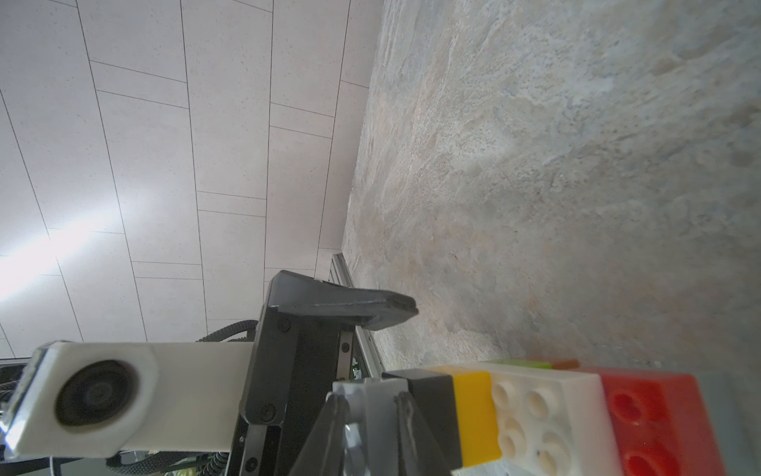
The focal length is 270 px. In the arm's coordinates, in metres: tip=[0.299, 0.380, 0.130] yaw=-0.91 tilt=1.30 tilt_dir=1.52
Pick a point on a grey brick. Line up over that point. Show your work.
Grey brick: at (367, 387)
Going straight down, the gripper lands at: (586, 382)
Gap right in the picture ≈ -0.010 m
Gap up in the picture ≈ 0.004 m
Picture right, in the arm's axes = (cos(yaw), sin(yaw)) = (cos(-0.91), sin(-0.91)) = (0.614, -0.790)
Picture up, in the arm's axes = (-sin(yaw), cos(yaw)) = (0.790, 0.614)
Move = gap right * picture right + gap up * picture up = -0.010 * (0.614, -0.790) + 0.004 * (0.790, 0.614) = (-0.003, 0.010) m
Target = tip + move = (0.299, 0.380) + (-0.003, 0.010) = (0.296, 0.390) m
Length of the move = sqrt((-0.003)^2 + 0.010^2) = 0.010 m
Lined up before moving (within 0.02 m)? 0.010 < 0.02, so yes
